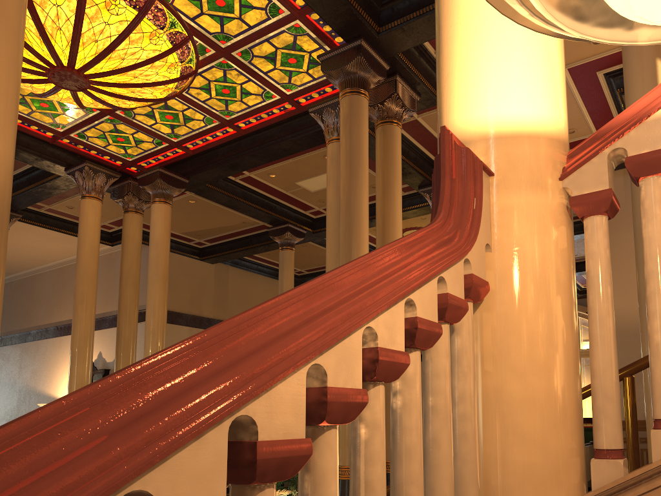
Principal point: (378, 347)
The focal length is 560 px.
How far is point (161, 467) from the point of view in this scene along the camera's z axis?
1.72 feet

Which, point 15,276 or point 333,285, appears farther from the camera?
point 15,276

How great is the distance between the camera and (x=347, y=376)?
795 mm

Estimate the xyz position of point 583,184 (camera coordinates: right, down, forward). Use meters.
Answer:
(0.50, -0.40, 1.36)

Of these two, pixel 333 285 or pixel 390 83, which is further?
pixel 390 83

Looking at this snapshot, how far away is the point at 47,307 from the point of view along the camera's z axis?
16.9 m

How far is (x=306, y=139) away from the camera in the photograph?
29.5ft

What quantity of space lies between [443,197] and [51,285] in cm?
1864

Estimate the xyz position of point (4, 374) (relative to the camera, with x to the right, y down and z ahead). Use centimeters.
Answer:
(-1181, 86, 1791)

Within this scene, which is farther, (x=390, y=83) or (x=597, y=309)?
(x=390, y=83)

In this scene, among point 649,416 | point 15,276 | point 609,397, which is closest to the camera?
point 609,397

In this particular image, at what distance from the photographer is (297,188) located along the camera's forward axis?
1161 cm

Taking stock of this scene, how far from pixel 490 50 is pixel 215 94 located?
7.87 m

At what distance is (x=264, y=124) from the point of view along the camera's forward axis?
29.5ft

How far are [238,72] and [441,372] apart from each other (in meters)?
7.88

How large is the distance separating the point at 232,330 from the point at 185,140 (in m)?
9.95

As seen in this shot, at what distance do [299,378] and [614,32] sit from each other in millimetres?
628

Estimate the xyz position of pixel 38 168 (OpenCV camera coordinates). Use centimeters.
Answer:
(-627, -331, 1038)

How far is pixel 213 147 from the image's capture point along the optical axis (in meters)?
9.73

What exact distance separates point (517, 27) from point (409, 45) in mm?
6077

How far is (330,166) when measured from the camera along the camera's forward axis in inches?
311

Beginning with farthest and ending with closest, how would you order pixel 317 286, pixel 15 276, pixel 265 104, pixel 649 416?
pixel 15 276 > pixel 265 104 > pixel 649 416 > pixel 317 286

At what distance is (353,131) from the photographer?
672cm
